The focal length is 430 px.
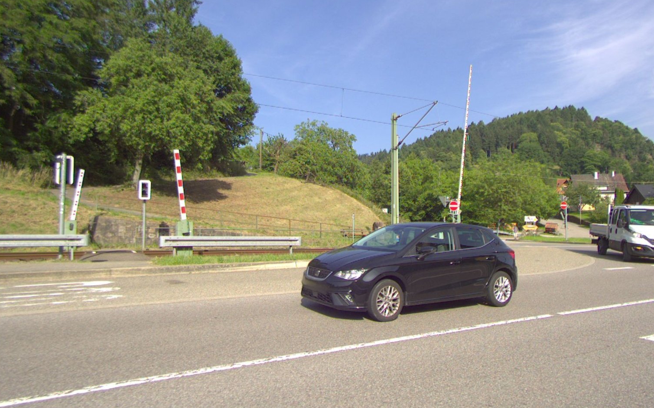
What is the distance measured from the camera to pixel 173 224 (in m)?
21.2

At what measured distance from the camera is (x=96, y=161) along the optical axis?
3222 centimetres

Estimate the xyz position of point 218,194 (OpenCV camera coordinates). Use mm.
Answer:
(-7920, -640, 30858)

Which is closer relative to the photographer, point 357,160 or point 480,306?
point 480,306

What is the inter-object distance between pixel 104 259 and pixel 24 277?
10.8 ft

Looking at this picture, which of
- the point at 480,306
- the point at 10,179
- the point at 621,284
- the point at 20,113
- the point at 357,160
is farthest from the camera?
the point at 357,160

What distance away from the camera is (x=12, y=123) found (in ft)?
99.2

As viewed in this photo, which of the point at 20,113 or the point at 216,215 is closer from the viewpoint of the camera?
the point at 216,215

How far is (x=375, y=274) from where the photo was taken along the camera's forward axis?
678 centimetres

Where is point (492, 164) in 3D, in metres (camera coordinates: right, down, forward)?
(24.89, -5.71, 65.14)

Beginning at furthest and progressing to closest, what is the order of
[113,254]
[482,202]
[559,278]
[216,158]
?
[482,202], [216,158], [113,254], [559,278]

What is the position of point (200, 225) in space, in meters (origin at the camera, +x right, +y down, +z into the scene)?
(-6.57, 1.06, 21.84)

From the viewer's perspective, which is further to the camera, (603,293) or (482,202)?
(482,202)

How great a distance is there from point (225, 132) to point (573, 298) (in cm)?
3875

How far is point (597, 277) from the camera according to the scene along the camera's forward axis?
1149 cm

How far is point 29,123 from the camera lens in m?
31.8

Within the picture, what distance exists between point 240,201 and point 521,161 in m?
50.9

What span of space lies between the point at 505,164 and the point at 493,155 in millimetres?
2224

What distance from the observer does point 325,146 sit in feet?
187

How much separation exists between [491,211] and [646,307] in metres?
60.5

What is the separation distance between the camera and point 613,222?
687 inches

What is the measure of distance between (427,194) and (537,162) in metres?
18.7

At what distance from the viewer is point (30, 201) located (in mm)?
19309
